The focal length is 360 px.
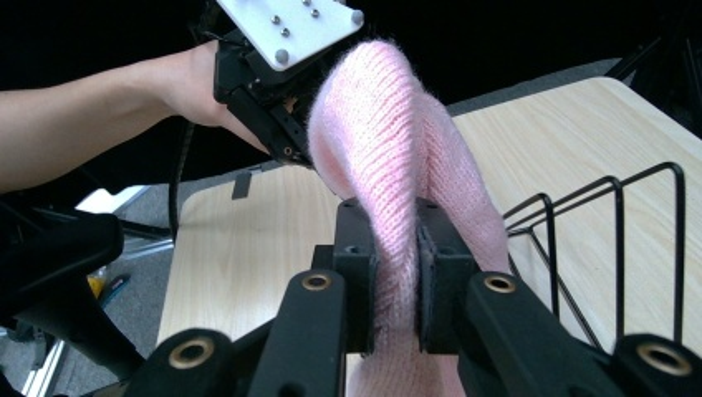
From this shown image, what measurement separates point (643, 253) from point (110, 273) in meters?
1.555

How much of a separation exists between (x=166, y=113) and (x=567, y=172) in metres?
0.401

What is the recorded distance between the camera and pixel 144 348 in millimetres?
1116

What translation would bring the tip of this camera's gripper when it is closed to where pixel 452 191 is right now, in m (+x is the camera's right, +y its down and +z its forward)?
(0.023, -0.009, 0.001)

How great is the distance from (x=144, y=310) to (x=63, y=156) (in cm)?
105.0

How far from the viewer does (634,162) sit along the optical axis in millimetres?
376

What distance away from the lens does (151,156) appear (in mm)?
1231

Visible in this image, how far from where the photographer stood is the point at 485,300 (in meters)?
0.065

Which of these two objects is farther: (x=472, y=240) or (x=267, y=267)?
(x=267, y=267)

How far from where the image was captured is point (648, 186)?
35.5 centimetres

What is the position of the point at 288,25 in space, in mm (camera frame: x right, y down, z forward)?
(-31, -87, 180)

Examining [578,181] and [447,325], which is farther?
[578,181]

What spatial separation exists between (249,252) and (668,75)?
56.08 inches

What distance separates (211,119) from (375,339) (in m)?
0.226

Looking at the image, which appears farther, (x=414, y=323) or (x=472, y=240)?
(x=472, y=240)

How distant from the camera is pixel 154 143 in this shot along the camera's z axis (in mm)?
1189

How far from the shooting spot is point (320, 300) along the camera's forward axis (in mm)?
65

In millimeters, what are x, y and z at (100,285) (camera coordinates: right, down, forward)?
(-907, 316, 1295)

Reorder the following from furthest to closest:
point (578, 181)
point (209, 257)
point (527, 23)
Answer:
point (527, 23) > point (209, 257) > point (578, 181)

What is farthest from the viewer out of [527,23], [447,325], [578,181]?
[527,23]

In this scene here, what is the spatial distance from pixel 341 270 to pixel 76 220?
0.501m

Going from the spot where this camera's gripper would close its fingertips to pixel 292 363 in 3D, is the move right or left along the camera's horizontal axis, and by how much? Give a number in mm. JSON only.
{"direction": "left", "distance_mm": 17}

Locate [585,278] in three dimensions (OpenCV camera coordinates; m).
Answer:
(0.204, 0.070, 0.311)

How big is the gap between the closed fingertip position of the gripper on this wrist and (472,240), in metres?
0.031

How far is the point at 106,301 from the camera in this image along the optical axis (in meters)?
1.247

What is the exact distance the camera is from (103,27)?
901 millimetres

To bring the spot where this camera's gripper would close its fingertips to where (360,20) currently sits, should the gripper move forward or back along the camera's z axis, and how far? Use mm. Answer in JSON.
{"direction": "forward", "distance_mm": 82}
